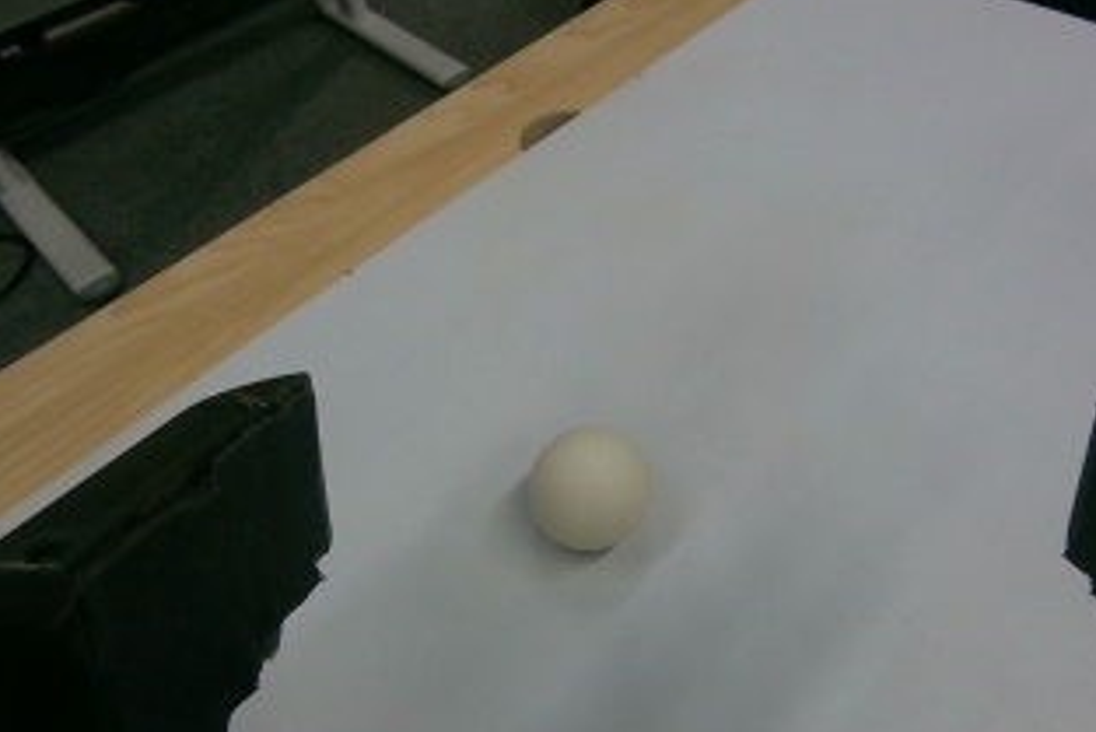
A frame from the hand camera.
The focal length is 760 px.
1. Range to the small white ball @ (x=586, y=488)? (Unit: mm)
237 millimeters.
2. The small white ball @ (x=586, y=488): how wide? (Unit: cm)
4.3 centimeters.
